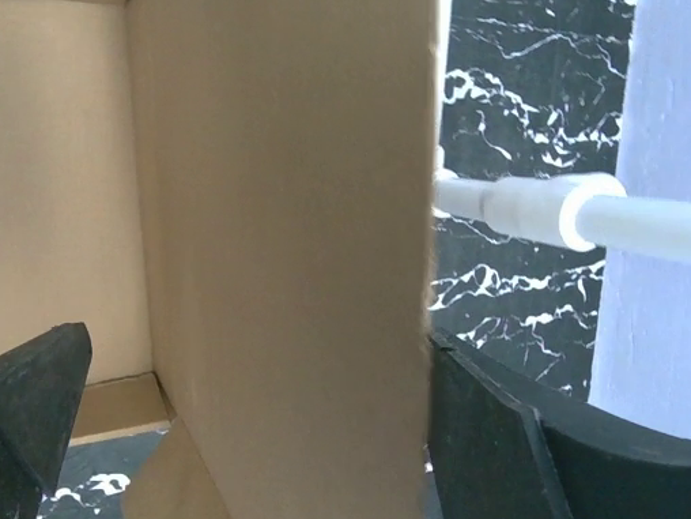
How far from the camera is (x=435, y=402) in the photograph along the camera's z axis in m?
0.130

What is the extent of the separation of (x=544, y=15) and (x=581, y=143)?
0.368 ft

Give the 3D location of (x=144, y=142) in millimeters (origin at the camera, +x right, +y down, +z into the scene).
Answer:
(-121, -70, 344)

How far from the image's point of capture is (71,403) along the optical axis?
129mm

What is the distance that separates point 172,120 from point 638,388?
1.556 ft

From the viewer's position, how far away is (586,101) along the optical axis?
0.528m

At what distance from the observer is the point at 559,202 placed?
30.9 cm

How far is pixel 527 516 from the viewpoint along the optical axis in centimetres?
8.7

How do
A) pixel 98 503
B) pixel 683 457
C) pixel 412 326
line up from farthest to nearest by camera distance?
pixel 98 503 → pixel 412 326 → pixel 683 457

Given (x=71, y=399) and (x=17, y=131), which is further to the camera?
(x=17, y=131)

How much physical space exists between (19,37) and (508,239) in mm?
395

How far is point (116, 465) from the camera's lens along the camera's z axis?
15.82 inches

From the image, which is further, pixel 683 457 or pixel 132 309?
pixel 132 309

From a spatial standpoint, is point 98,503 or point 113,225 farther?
point 98,503

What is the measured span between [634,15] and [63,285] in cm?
51.4

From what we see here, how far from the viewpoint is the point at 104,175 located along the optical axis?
367 millimetres

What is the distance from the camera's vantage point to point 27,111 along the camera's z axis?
13.47 inches

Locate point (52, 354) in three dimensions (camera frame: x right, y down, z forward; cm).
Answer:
(-6.2, 2.0, 11.8)

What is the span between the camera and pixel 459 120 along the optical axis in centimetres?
47.6

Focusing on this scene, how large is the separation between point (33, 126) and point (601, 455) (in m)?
0.368

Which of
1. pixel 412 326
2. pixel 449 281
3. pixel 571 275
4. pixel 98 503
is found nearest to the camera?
pixel 412 326

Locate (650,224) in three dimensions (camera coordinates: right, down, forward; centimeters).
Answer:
(13.1, -1.5, 27.0)

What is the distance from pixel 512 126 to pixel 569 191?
0.206 metres
